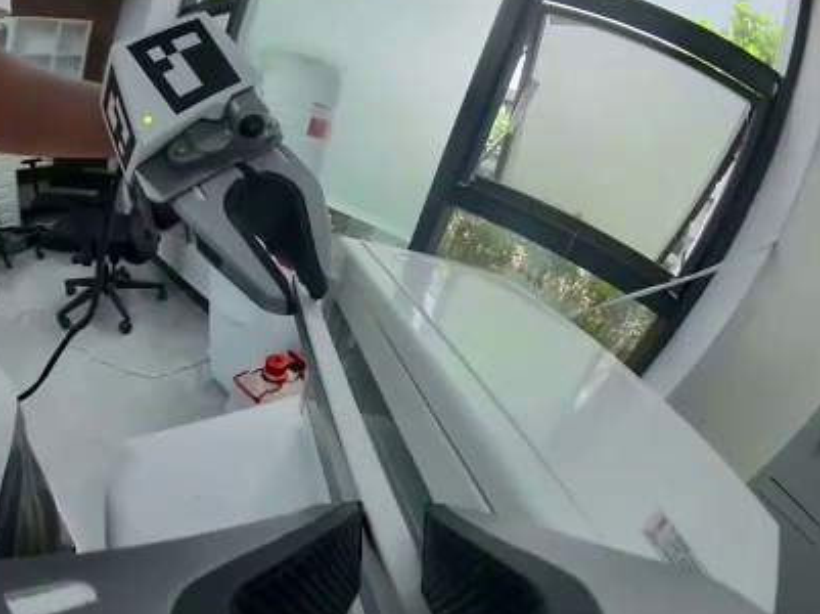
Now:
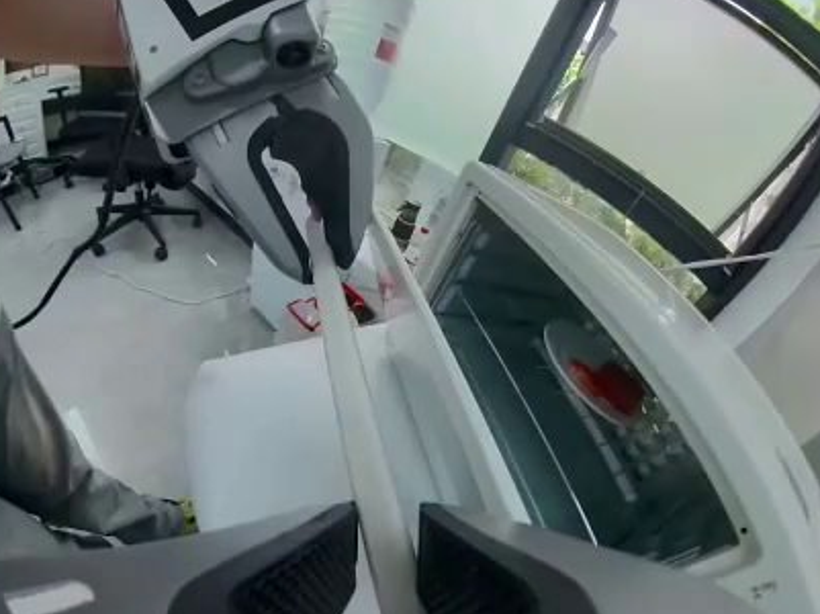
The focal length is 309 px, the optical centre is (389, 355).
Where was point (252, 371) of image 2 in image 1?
[169, 449]
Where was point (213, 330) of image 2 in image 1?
[175, 402]
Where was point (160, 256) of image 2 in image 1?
[124, 329]
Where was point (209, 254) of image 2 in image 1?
[172, 327]
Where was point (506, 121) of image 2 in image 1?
[439, 184]
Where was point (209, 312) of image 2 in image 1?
[171, 384]
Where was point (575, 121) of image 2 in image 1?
[508, 175]
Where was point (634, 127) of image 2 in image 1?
[564, 172]
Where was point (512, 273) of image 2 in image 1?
hidden
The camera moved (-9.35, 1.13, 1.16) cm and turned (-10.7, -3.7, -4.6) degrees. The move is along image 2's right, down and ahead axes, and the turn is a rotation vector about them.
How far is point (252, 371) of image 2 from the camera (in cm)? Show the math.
In image 1: (169, 449)
Lens distortion: too large to triangulate
Depth ≈ 34.5 cm
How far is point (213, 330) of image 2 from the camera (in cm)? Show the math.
In image 1: (175, 402)
Lens distortion: too large to triangulate
Depth ≈ 117.4 cm
